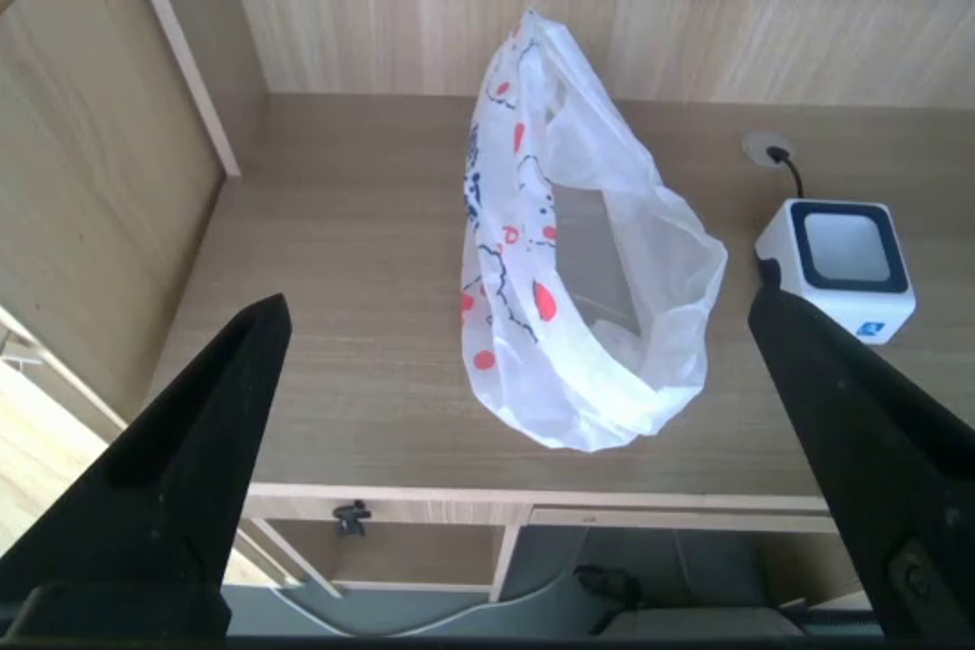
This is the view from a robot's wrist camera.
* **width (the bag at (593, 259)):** 20 centimeters
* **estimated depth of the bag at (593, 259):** 56 centimeters
